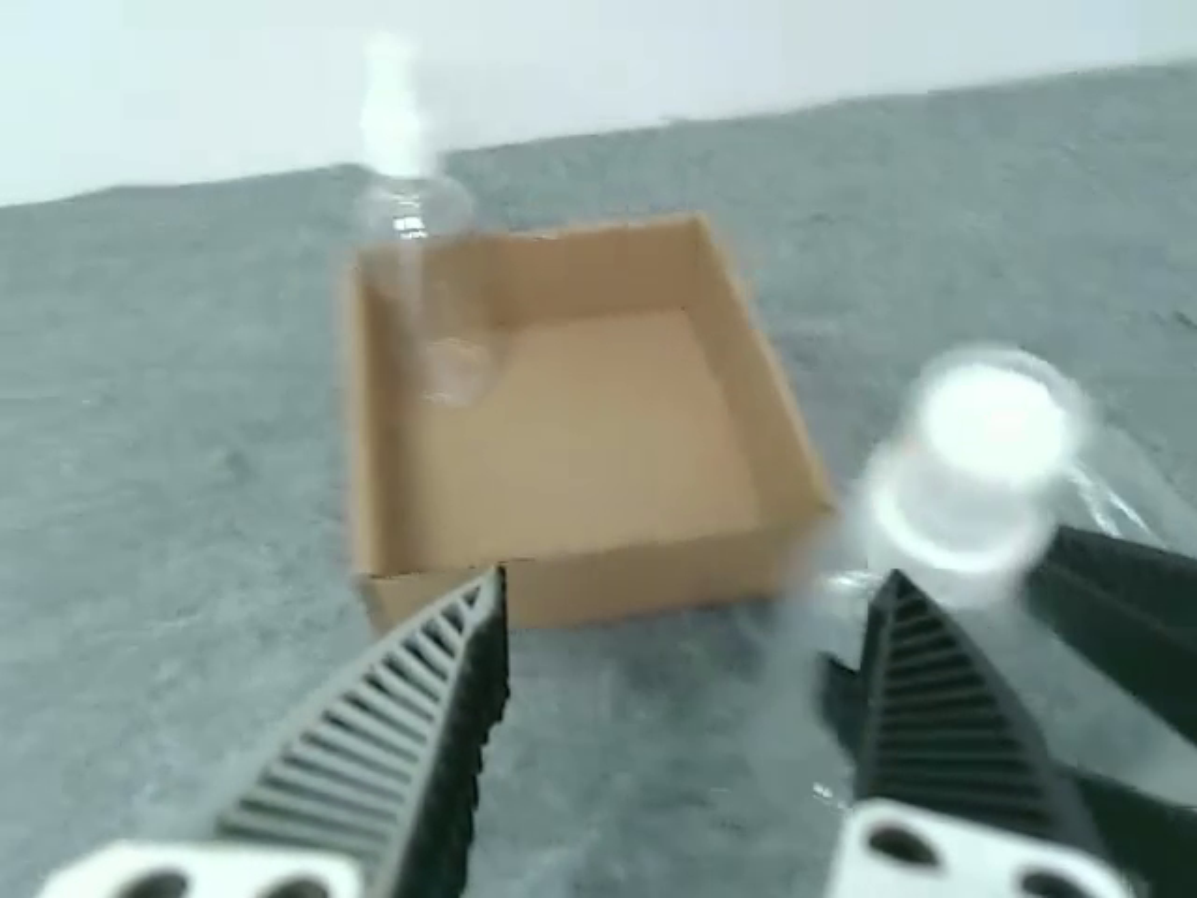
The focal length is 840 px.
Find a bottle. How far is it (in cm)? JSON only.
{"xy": [414, 210], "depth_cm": 30.2}
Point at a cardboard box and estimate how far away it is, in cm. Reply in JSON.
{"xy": [633, 468], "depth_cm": 31.7}
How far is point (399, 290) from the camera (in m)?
0.311
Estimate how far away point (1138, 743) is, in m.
0.259
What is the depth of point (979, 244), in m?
0.387
